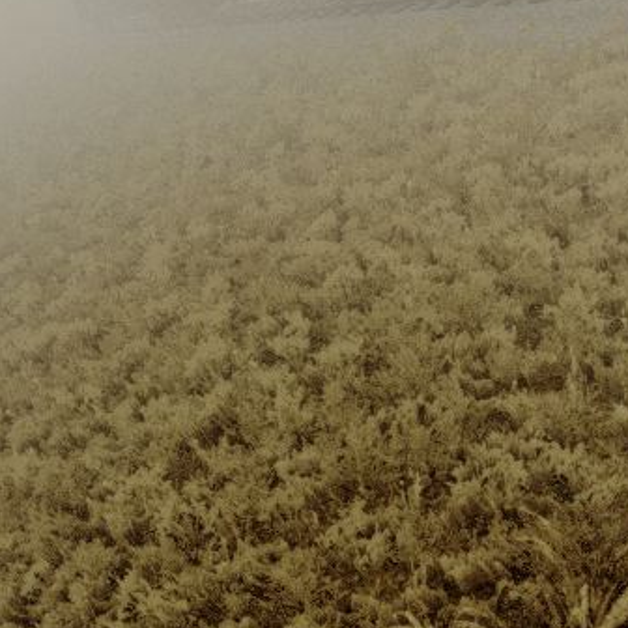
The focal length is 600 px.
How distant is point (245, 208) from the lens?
1168 cm

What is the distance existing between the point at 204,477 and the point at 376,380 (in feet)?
7.57

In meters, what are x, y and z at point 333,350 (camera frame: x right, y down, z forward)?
(0.19, 0.47, 7.18)

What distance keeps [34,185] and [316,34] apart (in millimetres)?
10788

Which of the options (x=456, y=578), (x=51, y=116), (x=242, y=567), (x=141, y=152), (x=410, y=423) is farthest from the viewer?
(x=51, y=116)

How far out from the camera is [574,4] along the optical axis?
14.6m

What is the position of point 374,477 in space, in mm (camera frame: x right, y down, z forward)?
(589, 1677, 6002)

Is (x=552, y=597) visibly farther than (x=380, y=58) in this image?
No

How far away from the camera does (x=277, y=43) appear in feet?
74.0

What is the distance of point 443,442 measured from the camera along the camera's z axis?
575 cm

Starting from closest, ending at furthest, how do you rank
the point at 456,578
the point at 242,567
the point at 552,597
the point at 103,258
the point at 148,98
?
1. the point at 552,597
2. the point at 456,578
3. the point at 242,567
4. the point at 103,258
5. the point at 148,98

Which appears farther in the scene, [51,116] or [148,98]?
[51,116]

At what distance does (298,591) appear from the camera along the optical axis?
4907 mm

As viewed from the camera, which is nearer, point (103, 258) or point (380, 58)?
point (103, 258)

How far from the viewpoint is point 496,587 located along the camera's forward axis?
190 inches

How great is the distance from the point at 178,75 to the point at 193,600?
23.5 metres

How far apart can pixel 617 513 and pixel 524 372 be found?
1736 millimetres

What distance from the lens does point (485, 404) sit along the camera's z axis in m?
6.40

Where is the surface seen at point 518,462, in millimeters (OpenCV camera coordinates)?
(1711, 1300, 5249)

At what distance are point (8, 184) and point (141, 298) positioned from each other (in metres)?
13.2

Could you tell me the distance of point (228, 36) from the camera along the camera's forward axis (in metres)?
27.6

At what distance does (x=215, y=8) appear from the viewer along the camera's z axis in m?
33.6

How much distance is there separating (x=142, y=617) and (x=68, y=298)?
24.7 ft
